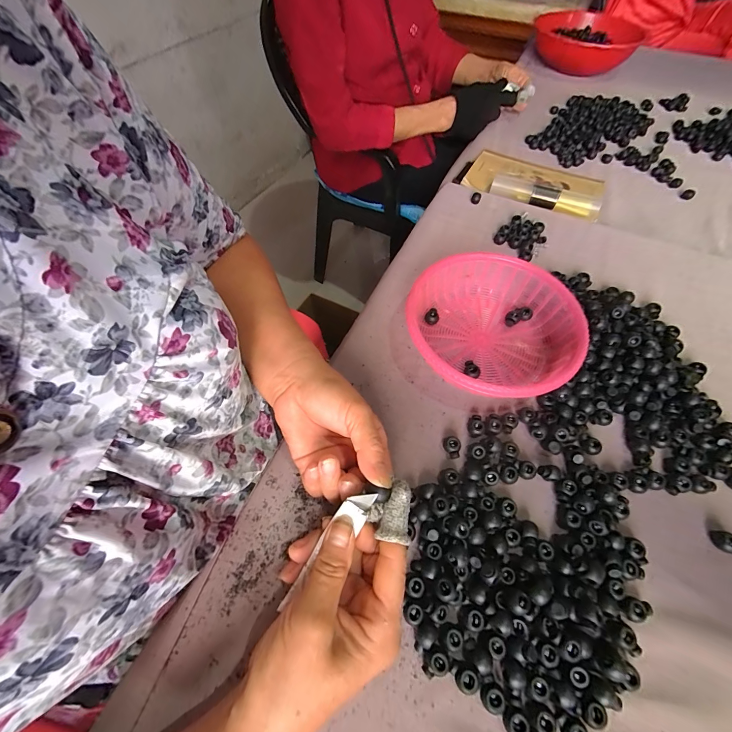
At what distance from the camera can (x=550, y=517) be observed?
276 millimetres

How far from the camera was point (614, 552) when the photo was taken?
254 millimetres

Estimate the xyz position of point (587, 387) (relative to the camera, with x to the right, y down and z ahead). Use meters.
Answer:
(0.214, 0.021, 0.318)

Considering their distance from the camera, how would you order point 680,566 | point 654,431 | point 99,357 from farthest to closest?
point 654,431, point 680,566, point 99,357

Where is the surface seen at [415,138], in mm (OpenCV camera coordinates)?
(105, -480, 695)

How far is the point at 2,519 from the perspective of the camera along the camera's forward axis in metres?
0.142

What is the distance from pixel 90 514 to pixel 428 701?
24.0 centimetres

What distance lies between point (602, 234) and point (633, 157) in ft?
0.916

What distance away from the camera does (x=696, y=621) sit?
0.788ft

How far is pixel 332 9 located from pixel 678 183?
62.2 centimetres

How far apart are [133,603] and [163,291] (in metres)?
0.174

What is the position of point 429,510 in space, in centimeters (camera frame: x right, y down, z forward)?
(5.2, 11.8, 26.9)

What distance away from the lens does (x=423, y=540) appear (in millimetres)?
261

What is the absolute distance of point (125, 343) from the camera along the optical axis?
0.585 ft

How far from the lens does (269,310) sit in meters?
0.311

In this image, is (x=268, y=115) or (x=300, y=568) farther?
(x=268, y=115)

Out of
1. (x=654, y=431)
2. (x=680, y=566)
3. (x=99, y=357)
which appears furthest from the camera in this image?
(x=654, y=431)

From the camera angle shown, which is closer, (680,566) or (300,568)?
(300,568)

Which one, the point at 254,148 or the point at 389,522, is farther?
the point at 254,148

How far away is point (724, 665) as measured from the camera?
229 millimetres

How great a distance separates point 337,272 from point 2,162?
1.116 m

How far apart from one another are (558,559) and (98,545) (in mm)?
299

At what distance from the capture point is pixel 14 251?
0.474 feet
